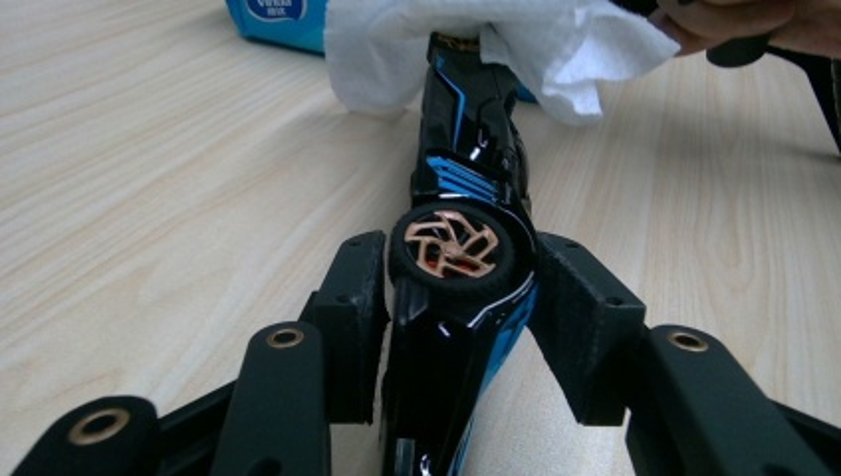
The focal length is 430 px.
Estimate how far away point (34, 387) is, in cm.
11.2
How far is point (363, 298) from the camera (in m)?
0.075
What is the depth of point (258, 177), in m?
0.177
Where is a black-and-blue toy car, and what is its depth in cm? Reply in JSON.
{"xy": [465, 199], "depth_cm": 9.3}
